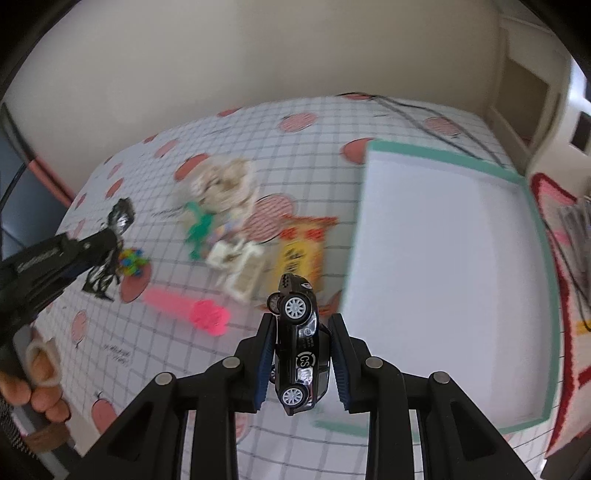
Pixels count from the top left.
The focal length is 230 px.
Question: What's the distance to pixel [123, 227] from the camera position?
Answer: Looking through the camera, pixel [123, 227] is about 0.177m away.

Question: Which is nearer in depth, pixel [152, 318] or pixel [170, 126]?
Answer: When pixel [152, 318] and pixel [170, 126] are compared by distance to the camera, the closer is pixel [152, 318].

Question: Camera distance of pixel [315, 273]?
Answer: From the lens, pixel [315, 273] is about 0.192m away.

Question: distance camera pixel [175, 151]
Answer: Looking through the camera, pixel [175, 151] is about 0.399m away.

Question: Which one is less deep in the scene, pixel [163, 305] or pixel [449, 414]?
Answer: Of pixel [163, 305] and pixel [449, 414], the one in front from the camera's view is pixel [449, 414].

